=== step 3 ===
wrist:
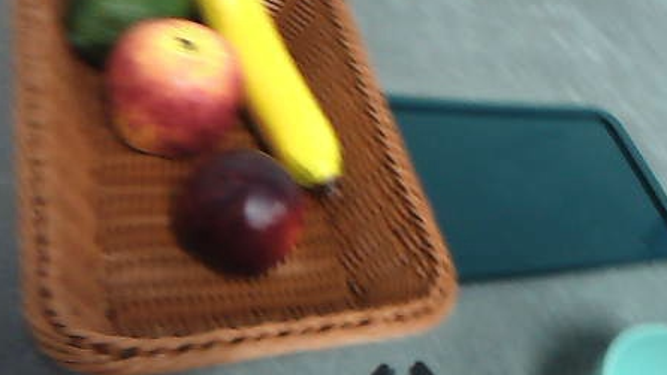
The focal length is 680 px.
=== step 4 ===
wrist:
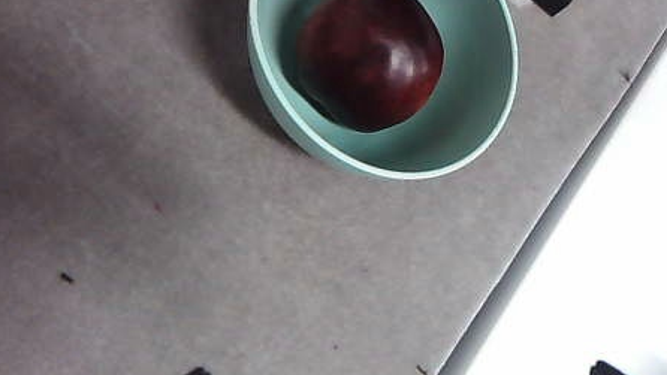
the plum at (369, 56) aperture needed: 60 millimeters.
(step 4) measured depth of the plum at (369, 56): 271 millimeters.
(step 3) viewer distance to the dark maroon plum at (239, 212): 324 millimeters.
